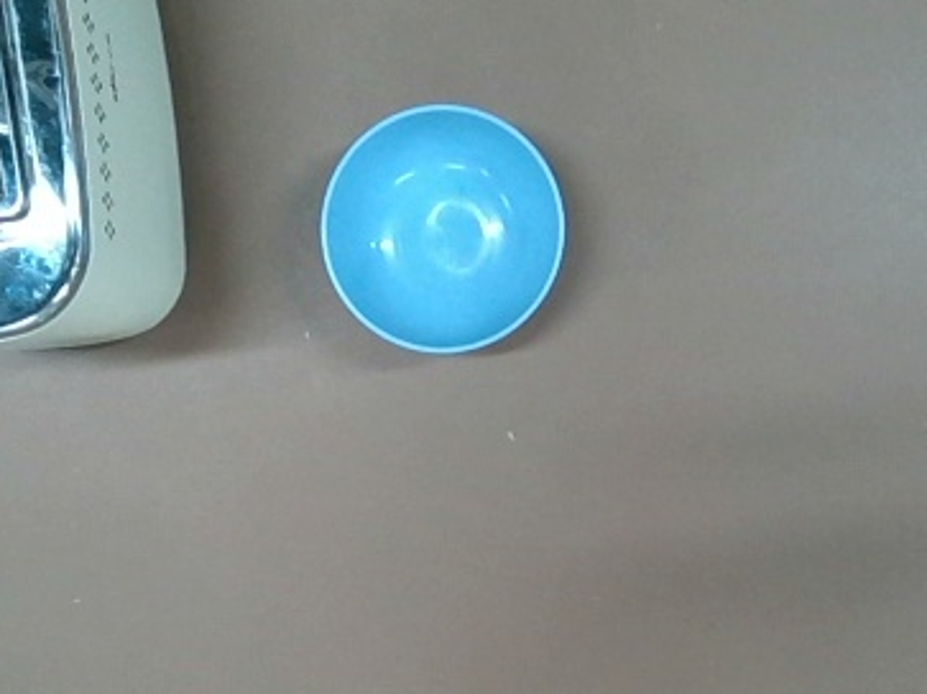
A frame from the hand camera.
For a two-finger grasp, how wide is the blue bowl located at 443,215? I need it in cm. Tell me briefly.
Close to 13.5 cm.
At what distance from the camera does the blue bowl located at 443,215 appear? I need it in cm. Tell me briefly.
Roughly 57.8 cm from the viewpoint.
